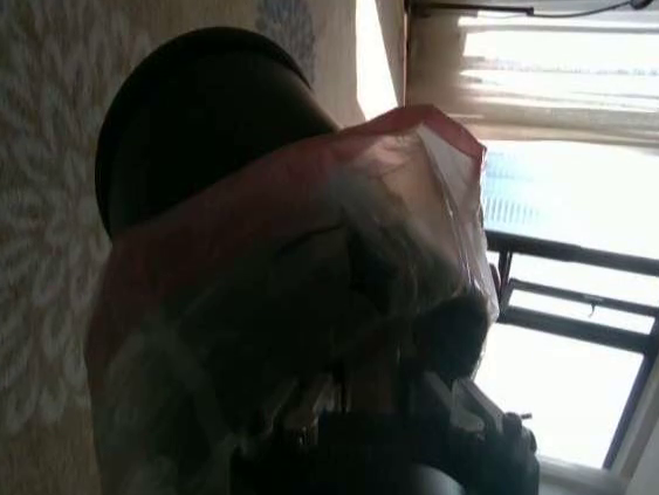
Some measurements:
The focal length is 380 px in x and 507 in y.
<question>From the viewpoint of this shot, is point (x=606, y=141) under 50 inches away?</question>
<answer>nope</answer>
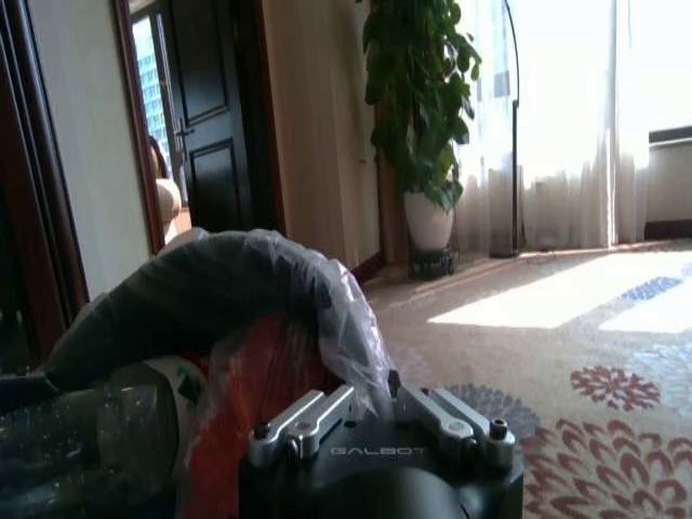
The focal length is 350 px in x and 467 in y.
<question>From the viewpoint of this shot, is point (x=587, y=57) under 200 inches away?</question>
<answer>yep</answer>
